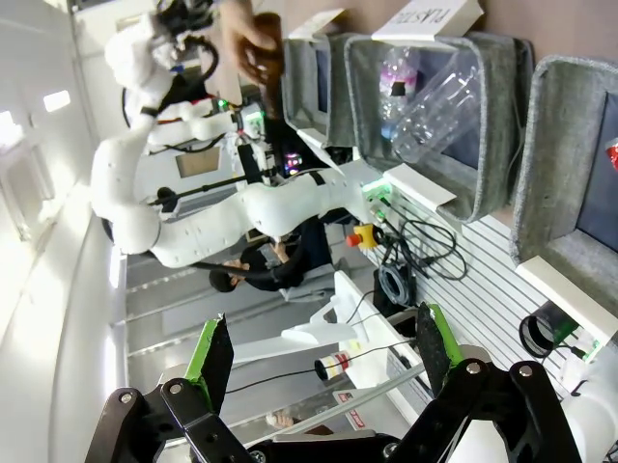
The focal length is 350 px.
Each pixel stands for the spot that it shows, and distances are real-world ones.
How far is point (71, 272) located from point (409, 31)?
127.29 inches

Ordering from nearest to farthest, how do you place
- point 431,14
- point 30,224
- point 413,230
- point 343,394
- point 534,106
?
1. point 534,106
2. point 431,14
3. point 413,230
4. point 343,394
5. point 30,224

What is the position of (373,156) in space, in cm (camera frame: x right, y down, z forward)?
(11.3, -14.2, 59.8)

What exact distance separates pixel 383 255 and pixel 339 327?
26.3 centimetres

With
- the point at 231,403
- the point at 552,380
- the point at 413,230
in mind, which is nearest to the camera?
the point at 552,380

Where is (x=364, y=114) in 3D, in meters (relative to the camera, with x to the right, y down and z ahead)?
(0.094, -0.208, 0.564)

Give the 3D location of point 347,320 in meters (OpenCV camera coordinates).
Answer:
(0.132, 0.284, 1.183)

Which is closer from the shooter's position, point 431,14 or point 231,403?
point 431,14

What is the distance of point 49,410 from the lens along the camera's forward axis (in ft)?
5.313

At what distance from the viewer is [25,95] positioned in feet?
7.412

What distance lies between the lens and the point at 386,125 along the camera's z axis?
561 millimetres

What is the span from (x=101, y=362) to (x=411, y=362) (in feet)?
9.353

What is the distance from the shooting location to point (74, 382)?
2.095 m

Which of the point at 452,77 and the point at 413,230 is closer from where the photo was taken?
the point at 452,77

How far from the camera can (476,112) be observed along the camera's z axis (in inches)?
16.35

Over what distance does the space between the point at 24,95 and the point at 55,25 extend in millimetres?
1675

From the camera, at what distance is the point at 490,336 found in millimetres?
745

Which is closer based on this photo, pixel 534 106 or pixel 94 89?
pixel 534 106

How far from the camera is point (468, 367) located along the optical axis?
0.094 meters

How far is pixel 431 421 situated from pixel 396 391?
1.115 m

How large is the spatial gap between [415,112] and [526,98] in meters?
0.183

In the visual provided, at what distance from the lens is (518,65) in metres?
0.310

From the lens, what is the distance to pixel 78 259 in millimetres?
2935
